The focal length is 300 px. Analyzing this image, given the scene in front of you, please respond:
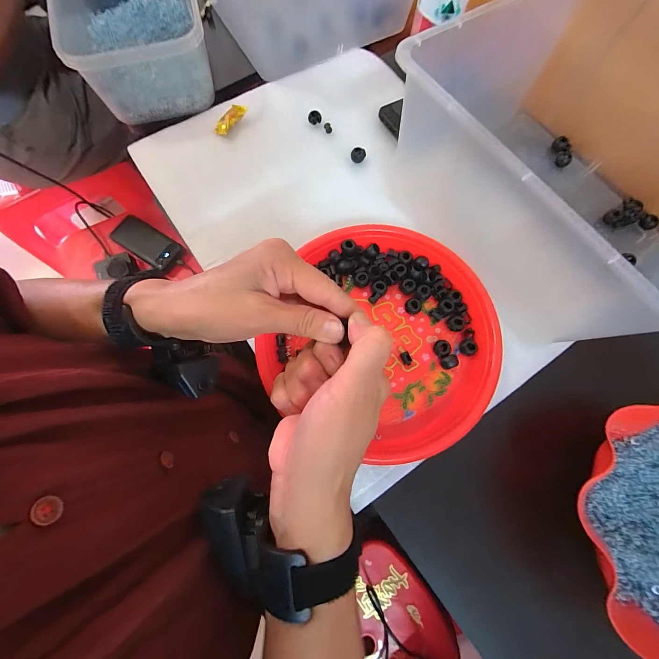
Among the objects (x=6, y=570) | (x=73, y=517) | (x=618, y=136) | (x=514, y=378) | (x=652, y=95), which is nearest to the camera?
(x=6, y=570)

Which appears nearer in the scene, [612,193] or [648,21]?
[648,21]

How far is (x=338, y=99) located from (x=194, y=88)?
192 mm

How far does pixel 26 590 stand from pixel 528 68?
651 millimetres

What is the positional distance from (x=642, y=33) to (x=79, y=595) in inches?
26.15

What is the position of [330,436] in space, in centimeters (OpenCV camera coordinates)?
(0.1, 5.7, 15.8)

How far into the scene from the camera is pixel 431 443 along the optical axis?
0.27 m

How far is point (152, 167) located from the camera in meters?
0.38

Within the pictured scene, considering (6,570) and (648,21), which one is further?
(648,21)

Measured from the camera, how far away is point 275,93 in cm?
42.0

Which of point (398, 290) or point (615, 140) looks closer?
point (398, 290)

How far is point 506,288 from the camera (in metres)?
0.34

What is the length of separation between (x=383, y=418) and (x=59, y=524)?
9.55 inches

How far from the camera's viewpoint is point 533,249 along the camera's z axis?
12.51 inches

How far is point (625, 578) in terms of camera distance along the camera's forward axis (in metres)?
0.24

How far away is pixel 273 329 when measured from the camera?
0.608 ft

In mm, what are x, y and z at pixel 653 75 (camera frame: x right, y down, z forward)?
(376, -294, 344)

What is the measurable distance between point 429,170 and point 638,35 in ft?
0.84

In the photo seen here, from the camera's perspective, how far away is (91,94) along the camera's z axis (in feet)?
1.96

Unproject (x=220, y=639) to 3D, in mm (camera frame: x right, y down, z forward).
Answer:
(-68, 194, 185)

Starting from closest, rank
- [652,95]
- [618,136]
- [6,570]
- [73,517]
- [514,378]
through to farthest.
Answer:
[6,570] < [73,517] < [514,378] < [652,95] < [618,136]

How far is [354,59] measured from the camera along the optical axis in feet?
1.46

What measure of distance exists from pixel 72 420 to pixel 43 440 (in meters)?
0.02
